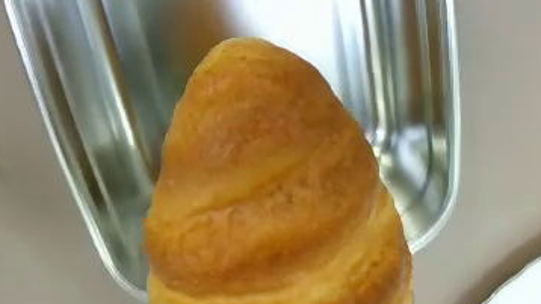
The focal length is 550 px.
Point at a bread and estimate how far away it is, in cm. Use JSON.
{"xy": [281, 298], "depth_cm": 9.5}
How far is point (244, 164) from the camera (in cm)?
9.6
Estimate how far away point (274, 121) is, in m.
0.097
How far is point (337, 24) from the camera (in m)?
0.207
